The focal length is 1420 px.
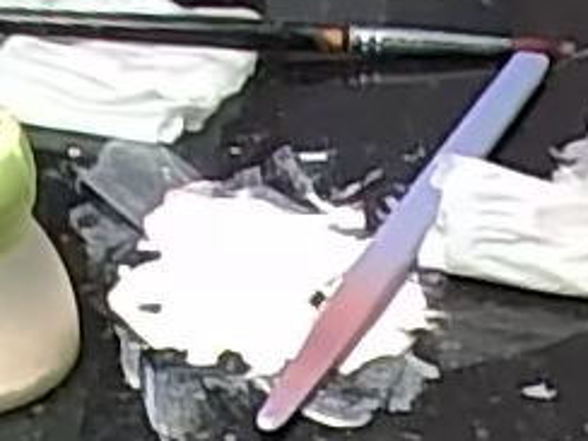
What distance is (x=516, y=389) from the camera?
0.236 m

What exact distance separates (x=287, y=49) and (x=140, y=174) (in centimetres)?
6.0

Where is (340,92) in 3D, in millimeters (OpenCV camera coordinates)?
(11, -30, 341)

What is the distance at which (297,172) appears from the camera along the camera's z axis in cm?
29.6

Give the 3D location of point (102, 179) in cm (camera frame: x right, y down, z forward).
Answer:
(-3.9, -0.8, 29.3)

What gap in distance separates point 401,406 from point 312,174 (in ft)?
0.243

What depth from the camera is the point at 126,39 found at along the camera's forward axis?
13.16 inches

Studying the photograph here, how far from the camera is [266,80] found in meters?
0.333

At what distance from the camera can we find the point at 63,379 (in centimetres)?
23.8

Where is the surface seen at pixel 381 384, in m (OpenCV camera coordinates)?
(0.015, 0.027, 0.238)

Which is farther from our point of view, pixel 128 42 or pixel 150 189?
pixel 128 42

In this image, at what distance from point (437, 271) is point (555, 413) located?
41 mm

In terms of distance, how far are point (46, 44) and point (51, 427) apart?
128 millimetres

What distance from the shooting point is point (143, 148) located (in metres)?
0.303

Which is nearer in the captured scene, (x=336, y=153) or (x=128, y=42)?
(x=336, y=153)

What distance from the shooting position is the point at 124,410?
0.234 metres

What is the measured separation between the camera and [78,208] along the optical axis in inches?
11.20

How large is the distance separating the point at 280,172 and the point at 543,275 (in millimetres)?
65

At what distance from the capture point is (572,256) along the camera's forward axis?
255 mm

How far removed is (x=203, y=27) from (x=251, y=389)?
12.4cm
